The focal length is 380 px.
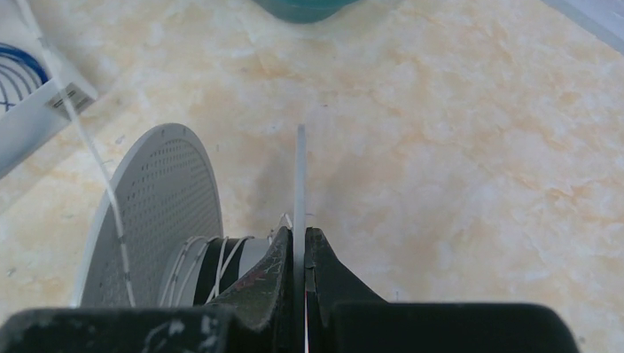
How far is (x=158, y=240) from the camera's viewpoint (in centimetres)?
16.3

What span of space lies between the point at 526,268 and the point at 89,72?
45.6 centimetres

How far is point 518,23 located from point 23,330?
1.570 feet

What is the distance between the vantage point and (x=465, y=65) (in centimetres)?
39.1

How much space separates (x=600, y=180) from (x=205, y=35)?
418mm

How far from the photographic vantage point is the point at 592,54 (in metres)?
0.401

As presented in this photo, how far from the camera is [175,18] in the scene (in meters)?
0.387

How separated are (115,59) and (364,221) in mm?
287

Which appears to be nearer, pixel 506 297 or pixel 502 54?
pixel 506 297

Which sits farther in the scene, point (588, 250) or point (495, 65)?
point (495, 65)

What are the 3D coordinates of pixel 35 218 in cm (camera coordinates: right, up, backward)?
(-24.7, -3.8, -34.1)

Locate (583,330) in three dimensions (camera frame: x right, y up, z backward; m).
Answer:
(0.249, -0.141, -0.342)

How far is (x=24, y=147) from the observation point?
13.38 inches

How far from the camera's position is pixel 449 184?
0.364m

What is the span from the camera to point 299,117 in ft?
1.218

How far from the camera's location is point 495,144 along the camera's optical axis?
1.230 ft

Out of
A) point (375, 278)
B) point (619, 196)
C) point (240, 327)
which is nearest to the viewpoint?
point (240, 327)

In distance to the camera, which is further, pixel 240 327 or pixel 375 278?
pixel 375 278

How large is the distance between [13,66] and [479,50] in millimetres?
458

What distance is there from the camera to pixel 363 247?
1.144ft

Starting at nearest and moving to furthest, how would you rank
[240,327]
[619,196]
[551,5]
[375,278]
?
[240,327], [375,278], [619,196], [551,5]

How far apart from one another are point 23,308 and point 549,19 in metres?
0.582

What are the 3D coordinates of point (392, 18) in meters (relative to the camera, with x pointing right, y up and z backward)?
(0.083, 0.164, -0.398)
